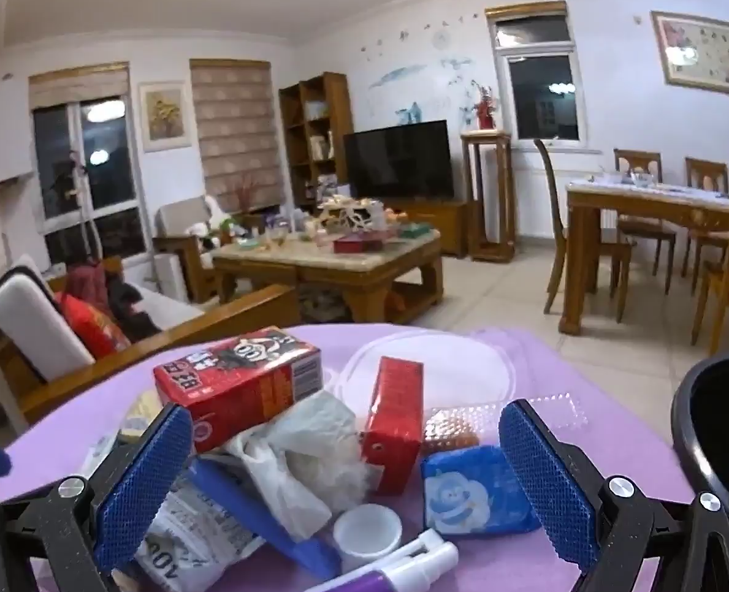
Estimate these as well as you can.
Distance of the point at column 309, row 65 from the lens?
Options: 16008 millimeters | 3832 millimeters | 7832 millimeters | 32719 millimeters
3832 millimeters
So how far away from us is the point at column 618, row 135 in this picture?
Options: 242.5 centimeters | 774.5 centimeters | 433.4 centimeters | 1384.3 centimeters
242.5 centimeters
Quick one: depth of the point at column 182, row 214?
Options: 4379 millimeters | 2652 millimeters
2652 millimeters
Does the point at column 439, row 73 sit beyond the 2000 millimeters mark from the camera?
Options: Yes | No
Yes
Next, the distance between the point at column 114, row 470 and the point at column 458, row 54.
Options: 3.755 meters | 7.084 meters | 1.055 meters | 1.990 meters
3.755 meters
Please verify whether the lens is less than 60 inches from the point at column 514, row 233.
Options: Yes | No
No
